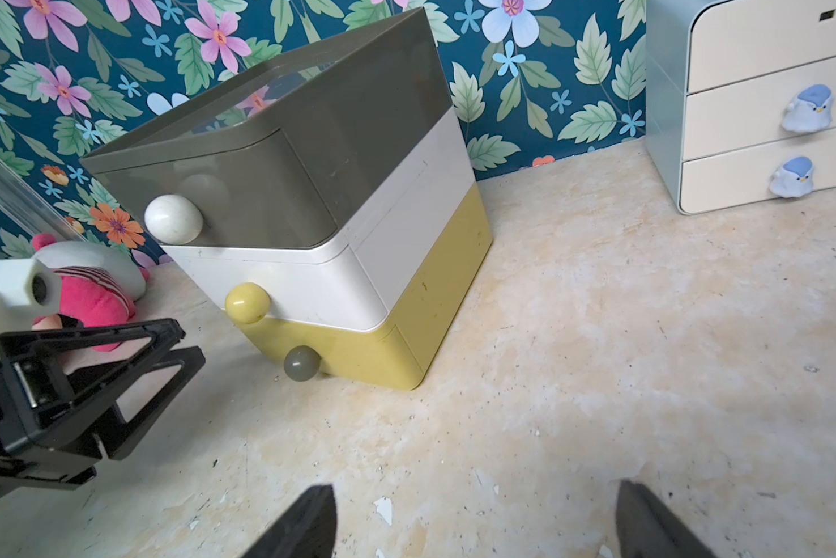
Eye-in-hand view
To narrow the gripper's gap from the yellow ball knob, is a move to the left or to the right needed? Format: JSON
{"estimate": "left"}

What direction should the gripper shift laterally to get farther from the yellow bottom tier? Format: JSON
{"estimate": "right"}

